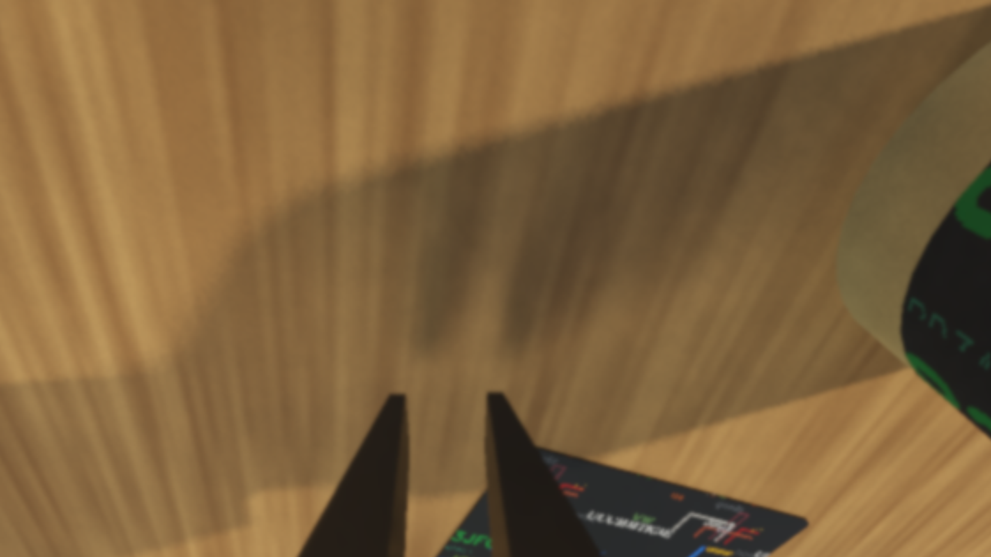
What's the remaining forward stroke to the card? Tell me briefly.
1.6 cm ahead.
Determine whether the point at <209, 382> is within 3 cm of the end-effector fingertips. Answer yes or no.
no
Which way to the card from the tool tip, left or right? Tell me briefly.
Right.
